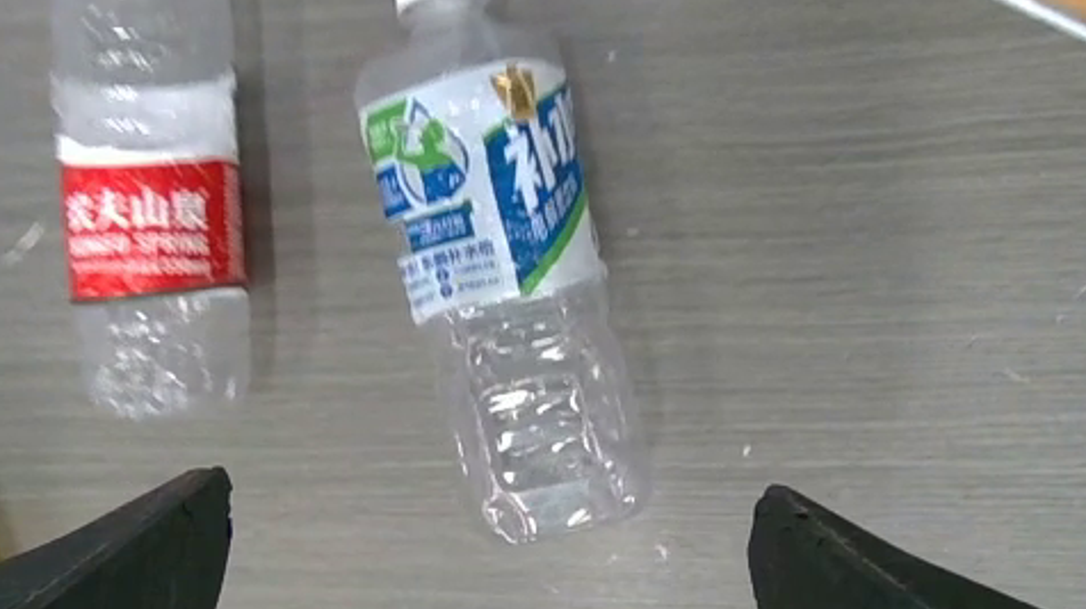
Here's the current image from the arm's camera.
Claim one: the blue-white label seen at column 475, row 151 sits left of the red label seen at column 149, row 226. Claim two: the blue-white label seen at column 475, row 151 sits right of the red label seen at column 149, row 226. Which claim is true, the first claim or the second claim? the second claim
I want a half-size crop that includes the red label seen at column 149, row 226. Which half do I discard, left or right? right
